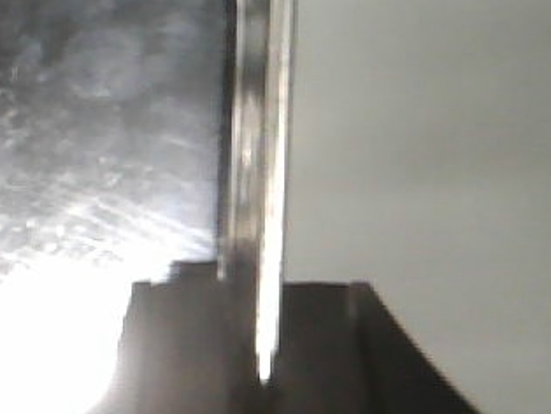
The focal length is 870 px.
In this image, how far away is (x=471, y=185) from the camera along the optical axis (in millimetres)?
1087

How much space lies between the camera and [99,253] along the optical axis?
0.15m

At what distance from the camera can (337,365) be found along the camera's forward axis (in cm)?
9.8

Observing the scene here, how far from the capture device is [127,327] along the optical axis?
10.5cm

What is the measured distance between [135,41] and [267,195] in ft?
0.16

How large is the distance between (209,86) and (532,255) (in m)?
0.97

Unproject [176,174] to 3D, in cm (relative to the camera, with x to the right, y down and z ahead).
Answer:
(-1.8, -0.6, 15.5)

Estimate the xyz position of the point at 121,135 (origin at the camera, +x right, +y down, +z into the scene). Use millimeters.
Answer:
(-28, -13, 155)

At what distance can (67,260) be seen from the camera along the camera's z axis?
0.500ft

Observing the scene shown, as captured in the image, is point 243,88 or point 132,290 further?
point 243,88

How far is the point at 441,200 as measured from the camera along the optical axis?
1082 mm

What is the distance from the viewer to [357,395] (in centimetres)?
9.5

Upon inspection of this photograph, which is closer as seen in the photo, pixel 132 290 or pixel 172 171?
pixel 132 290

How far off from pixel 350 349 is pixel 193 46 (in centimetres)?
7.9

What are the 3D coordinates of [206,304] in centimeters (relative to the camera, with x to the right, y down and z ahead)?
(-0.8, 1.2, 10.7)

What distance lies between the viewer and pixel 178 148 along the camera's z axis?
0.511ft

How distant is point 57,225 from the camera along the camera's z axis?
153 mm

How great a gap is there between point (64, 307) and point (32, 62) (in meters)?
0.04

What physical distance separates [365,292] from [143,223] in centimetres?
5.6
